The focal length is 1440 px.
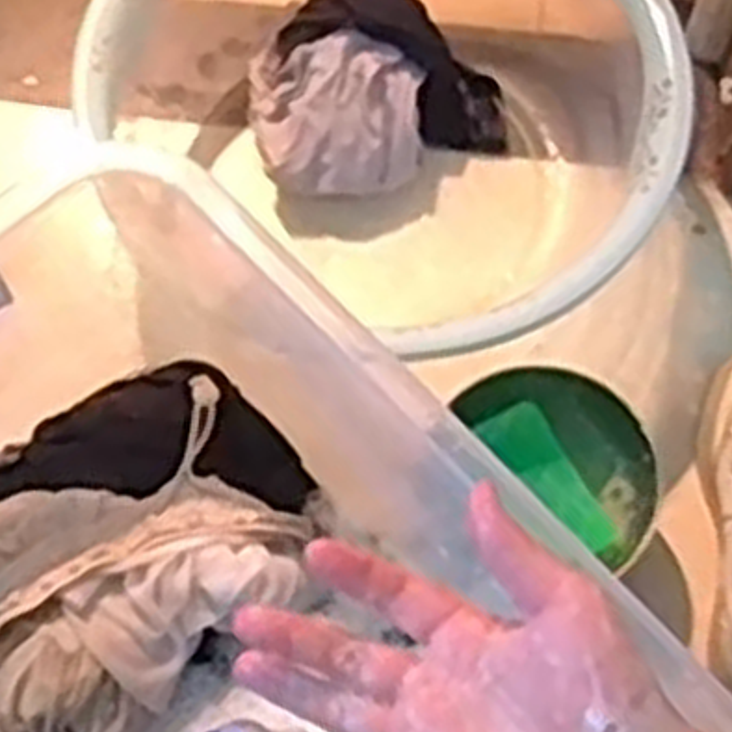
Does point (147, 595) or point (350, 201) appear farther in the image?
point (350, 201)

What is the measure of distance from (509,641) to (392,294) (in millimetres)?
540

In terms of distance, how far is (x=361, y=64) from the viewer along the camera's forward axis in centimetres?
96.3

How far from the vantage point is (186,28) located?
110.7 cm

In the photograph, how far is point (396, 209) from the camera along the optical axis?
1013mm

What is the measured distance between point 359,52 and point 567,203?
0.581 feet

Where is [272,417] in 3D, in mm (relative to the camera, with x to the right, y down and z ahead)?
(-53, 29, 812)

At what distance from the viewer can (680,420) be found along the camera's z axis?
961 mm

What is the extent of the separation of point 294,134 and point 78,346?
0.672ft

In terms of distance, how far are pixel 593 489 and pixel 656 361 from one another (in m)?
0.115

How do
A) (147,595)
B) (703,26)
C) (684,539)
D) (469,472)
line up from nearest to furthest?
(469,472) → (147,595) → (684,539) → (703,26)

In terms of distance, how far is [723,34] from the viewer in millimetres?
1029

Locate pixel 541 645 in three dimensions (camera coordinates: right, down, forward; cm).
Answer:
(5.8, 9.2, 47.0)

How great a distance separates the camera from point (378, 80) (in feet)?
3.166

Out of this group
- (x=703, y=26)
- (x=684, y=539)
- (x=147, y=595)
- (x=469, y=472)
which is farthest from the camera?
(x=703, y=26)

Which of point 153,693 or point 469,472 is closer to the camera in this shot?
point 469,472

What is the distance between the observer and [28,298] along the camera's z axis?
935 millimetres

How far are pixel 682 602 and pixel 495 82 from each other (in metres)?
0.398

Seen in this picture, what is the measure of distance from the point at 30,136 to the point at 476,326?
35.7 cm

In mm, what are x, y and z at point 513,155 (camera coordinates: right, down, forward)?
(107, -151, 1041)

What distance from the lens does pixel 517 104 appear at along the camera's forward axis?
1.045 m

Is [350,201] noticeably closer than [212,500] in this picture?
No

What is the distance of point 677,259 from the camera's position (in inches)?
39.68
